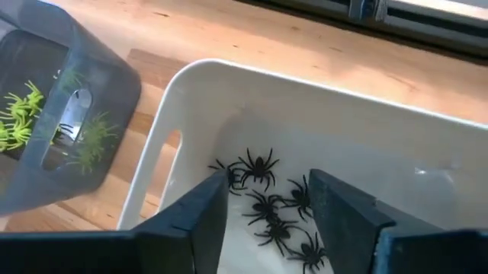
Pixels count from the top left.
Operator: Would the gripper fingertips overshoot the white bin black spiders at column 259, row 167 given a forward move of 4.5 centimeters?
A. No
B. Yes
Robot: A.
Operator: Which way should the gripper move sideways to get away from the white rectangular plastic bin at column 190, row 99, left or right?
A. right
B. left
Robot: A.
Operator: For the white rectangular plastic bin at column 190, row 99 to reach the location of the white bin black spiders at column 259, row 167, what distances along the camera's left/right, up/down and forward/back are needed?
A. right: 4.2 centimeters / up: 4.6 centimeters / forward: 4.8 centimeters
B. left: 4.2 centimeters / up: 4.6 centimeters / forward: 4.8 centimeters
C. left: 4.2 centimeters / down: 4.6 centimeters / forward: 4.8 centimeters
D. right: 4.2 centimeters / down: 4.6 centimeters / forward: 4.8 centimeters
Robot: D.
